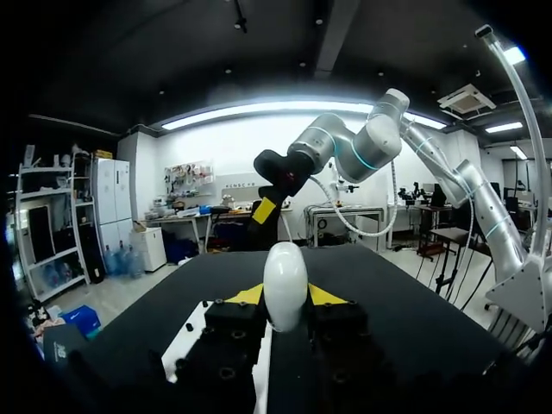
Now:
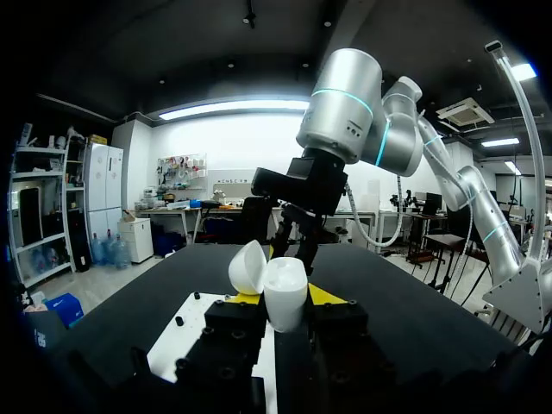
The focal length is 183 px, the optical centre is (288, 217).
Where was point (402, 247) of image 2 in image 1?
[412, 241]
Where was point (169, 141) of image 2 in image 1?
[174, 150]
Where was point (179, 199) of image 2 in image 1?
[189, 206]
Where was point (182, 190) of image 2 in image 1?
[191, 197]
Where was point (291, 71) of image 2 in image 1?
[289, 71]
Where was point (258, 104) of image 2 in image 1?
[259, 108]
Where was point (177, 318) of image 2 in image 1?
[187, 325]
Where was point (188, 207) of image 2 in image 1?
[198, 214]
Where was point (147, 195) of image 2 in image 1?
[157, 204]
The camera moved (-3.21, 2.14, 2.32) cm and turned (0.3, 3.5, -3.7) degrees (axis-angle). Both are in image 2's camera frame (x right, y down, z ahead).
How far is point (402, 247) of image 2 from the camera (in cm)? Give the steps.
In image 1: (412, 241)
Lens distortion: too large to triangulate
Estimated depth ≈ 305.2 cm
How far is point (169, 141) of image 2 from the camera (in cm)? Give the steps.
In image 1: (174, 150)
Lens distortion: too large to triangulate
Estimated depth ≈ 284.4 cm
